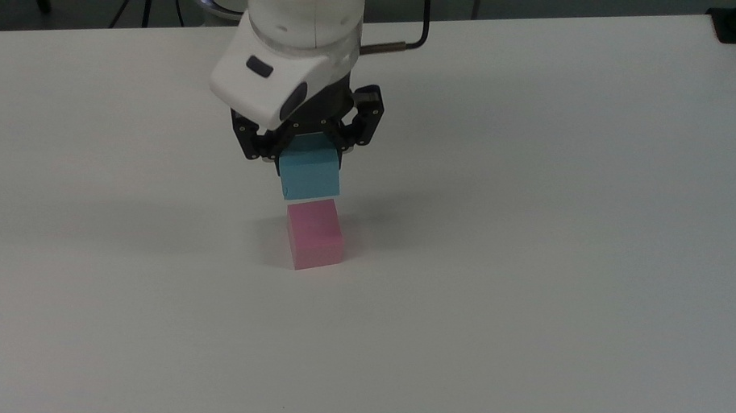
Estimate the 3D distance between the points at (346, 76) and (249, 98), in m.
0.099
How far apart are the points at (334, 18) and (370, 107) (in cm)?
15.5
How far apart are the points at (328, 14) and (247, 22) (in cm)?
7.3
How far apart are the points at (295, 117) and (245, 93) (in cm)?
8.7
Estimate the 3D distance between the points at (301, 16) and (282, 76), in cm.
4.8
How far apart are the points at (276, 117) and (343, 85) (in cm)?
9.1
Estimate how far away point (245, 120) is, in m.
0.647
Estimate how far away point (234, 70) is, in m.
0.534
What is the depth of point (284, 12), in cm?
49.5
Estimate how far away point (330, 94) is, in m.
0.590
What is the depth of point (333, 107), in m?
0.607
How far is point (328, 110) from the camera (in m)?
0.606
